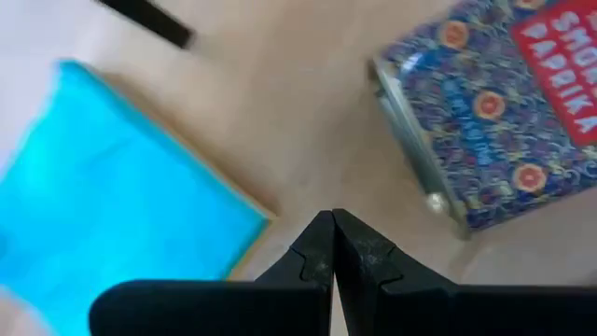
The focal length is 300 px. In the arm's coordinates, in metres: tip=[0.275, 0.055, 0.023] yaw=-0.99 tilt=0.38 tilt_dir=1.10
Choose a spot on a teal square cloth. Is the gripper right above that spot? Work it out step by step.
Teal square cloth: pixel (111, 187)
Spot straight below the gripper: (336, 210)
Gap right in the image ≈ -0.105 m
Gap up in the image ≈ 0.011 m
Image right, in the arm's axes = (cos(yaw), sin(yaw)) = (cos(-0.99), sin(-0.99)) = (0.549, -0.836)
Image up, in the arm's axes = (-sin(yaw), cos(yaw)) = (0.836, 0.549)
Move = gap right × image right + gap up × image up = -0.105 × (0.549, -0.836) + 0.011 × (0.836, 0.549) = (-0.048, 0.094) m
New position = tip + move = (0.275, 0.055) + (-0.048, 0.094) = (0.227, 0.149) m
Length of the move = √((-0.048)² + 0.094²) = 0.106 m
Lined up (within 0.02 m)? 0.106 ≥ 0.02, so no
